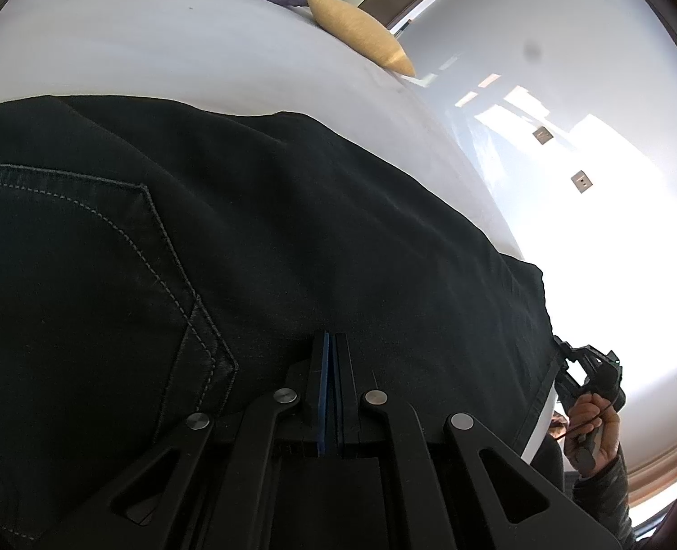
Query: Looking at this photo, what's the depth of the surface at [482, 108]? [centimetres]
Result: 138.1 cm
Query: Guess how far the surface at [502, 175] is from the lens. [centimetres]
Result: 126.2 cm
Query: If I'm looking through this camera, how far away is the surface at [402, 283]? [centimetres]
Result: 17.3 cm
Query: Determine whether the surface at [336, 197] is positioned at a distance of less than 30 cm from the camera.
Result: yes
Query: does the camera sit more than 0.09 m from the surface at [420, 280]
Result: yes
